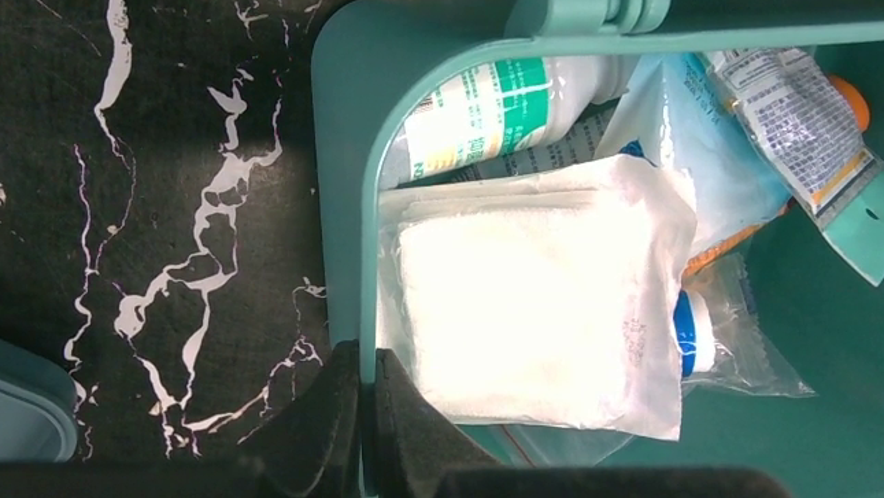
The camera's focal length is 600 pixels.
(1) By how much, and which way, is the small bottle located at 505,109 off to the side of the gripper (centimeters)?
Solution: 4.0 cm to the right.
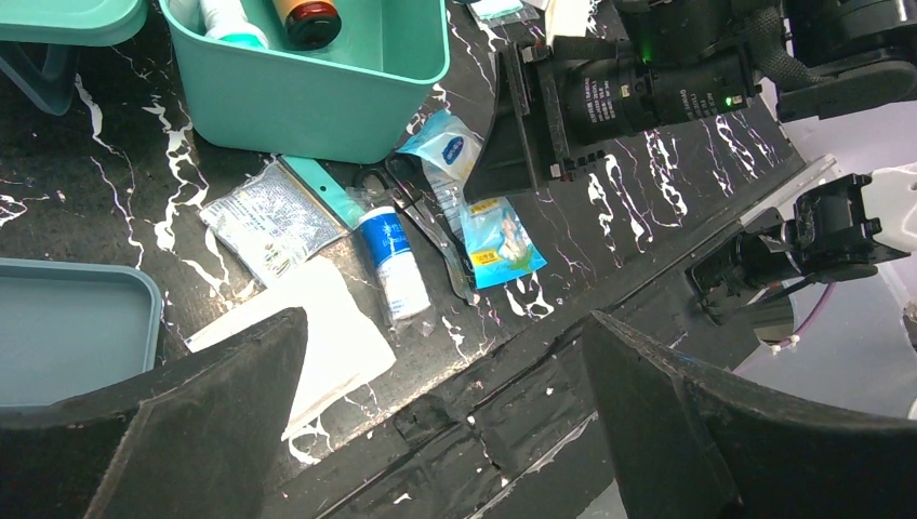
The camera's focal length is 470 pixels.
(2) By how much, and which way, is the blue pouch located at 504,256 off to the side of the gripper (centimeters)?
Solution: 4.7 cm to the right.
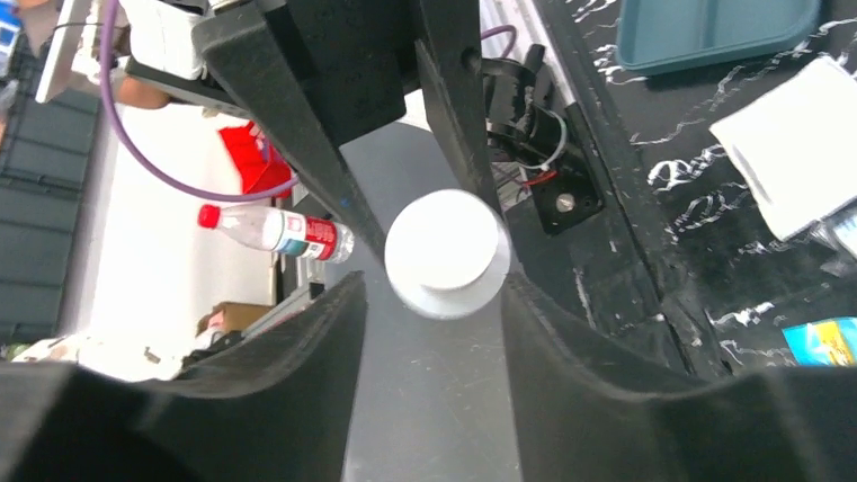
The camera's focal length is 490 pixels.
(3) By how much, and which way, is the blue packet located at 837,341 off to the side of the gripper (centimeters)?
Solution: 25.1 cm to the right.
